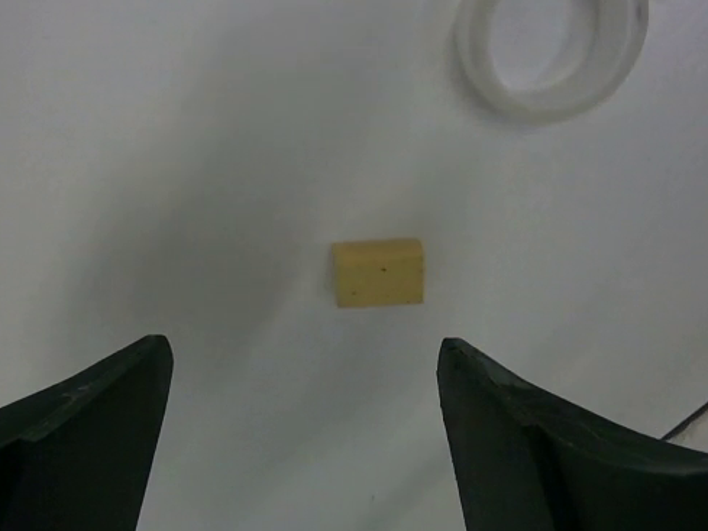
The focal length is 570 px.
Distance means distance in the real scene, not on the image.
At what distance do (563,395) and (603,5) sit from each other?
0.16 m

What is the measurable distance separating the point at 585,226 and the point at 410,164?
2.78 inches

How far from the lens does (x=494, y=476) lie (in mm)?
100

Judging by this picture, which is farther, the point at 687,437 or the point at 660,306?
the point at 687,437

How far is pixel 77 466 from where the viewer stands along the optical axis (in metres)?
0.09

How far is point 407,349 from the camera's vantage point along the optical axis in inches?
9.26

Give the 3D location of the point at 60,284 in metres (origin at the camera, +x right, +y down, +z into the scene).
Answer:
(-0.114, 0.007, 0.212)

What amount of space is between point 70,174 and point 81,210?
0.01 metres

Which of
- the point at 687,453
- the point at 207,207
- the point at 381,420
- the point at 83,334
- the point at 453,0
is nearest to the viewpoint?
the point at 687,453

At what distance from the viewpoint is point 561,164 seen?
202 mm

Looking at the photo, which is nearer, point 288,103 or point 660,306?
point 288,103

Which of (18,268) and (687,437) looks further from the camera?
(687,437)

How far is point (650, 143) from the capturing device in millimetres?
200

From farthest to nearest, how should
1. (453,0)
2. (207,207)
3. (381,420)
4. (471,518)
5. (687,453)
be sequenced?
(381,420), (207,207), (453,0), (471,518), (687,453)

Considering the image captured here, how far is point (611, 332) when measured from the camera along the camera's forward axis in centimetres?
23.7

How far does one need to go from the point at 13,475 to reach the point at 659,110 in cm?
20.8

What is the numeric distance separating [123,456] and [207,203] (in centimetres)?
10.9

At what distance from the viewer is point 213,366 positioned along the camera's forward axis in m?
0.23

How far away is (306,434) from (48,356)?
0.380 feet

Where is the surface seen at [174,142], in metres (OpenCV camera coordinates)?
(-0.061, -0.042, 0.190)

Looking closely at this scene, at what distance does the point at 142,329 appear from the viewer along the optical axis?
224mm

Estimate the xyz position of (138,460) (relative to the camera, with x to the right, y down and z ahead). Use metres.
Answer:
(-0.048, 0.043, 0.121)

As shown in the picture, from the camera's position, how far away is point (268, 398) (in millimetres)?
244
